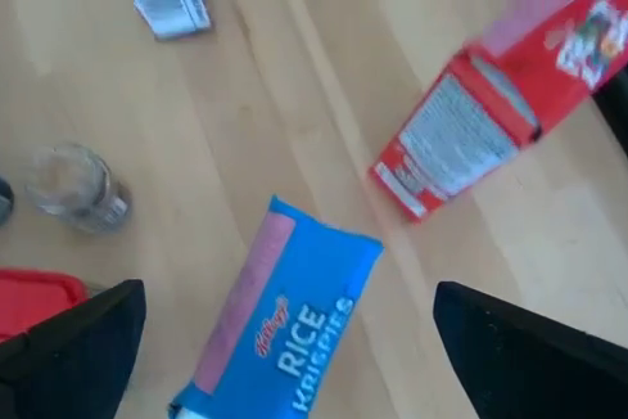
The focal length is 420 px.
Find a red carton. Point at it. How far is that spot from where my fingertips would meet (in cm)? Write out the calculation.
Where the fingertips would meet: at (295, 299), depth: about 10.9 cm
Red carton: at (501, 104), depth: about 13.6 cm
Forward = object depth - fingertip depth = 13.6 - 10.9 = 2.7 cm
Right of the fingertips: about 7.0 cm
Down from the fingertips: about -5.9 cm
Total distance = sqrt(forward^2 + right^2 + down^2) = sqrt(2.7^2 + 7.0^2 + (-5.9)^2) = 9.5 cm
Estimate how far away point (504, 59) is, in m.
0.136
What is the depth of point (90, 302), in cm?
8.9
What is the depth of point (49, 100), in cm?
27.3
